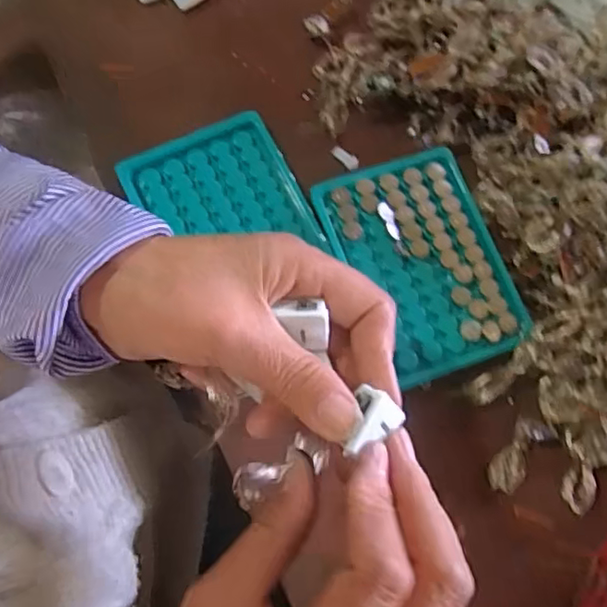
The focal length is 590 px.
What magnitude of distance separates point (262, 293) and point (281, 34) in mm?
259

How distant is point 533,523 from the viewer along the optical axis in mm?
335

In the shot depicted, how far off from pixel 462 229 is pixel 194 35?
228 mm

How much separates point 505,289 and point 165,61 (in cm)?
27.0

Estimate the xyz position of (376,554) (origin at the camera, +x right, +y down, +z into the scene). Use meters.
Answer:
(0.024, 0.081, 0.191)

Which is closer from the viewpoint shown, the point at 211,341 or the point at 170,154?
the point at 211,341

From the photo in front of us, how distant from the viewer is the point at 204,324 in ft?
0.735

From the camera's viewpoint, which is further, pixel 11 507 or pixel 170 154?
pixel 170 154

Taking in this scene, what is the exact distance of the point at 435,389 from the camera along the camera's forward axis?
34.5 cm

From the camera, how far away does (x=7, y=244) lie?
23.2 centimetres

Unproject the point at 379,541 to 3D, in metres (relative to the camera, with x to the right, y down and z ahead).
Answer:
(0.025, 0.078, 0.194)

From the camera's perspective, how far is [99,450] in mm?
341

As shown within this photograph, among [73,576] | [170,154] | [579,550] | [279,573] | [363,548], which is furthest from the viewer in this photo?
[170,154]

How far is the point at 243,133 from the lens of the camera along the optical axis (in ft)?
1.245

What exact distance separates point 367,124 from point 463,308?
14.0cm

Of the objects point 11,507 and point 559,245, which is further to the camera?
point 559,245

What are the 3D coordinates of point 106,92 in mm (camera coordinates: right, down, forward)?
(-131, -140, 393)

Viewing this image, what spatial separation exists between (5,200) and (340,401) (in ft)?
0.515

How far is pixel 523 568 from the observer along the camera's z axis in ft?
1.076

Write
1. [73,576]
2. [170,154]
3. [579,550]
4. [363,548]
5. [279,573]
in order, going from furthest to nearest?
[170,154], [579,550], [73,576], [279,573], [363,548]

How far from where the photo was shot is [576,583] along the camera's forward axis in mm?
325

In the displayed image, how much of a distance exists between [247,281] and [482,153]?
22.0 cm

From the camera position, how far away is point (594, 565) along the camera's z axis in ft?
1.076
